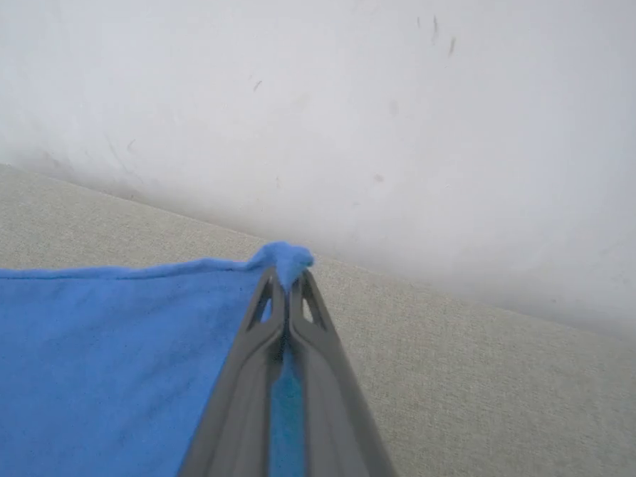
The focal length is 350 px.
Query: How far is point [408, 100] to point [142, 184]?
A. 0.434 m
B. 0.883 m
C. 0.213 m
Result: A. 0.434 m
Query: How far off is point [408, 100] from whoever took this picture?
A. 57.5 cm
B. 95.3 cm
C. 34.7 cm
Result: C. 34.7 cm
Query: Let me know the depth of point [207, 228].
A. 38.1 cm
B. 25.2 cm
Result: A. 38.1 cm
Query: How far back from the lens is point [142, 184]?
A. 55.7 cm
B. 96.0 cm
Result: A. 55.7 cm
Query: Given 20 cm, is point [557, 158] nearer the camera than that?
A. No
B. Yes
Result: A. No
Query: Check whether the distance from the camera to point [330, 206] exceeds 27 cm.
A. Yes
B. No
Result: A. Yes
